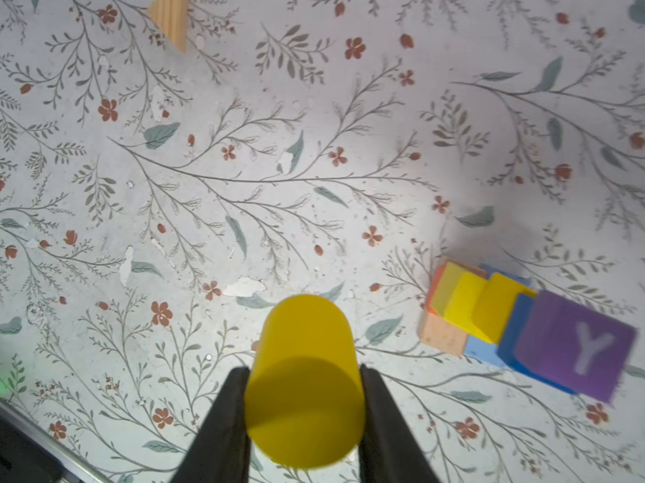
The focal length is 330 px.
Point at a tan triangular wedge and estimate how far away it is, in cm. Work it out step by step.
Location: (170, 12)
Endpoints: (148, 10), (187, 12)
Size in the image = √((187 − 148)² + (12 − 10)²) = 39 px
Real size ≈ 3.1 cm
Distance from the camera = focal length × real size / size in the image = 330 × 3.1 / 39 = 26.2 cm
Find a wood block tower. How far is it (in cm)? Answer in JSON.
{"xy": [478, 308], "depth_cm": 18.1}
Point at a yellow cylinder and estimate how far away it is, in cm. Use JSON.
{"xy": [304, 346], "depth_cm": 7.9}
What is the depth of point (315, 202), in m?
0.26
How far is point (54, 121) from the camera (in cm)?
28.3
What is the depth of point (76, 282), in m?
0.28
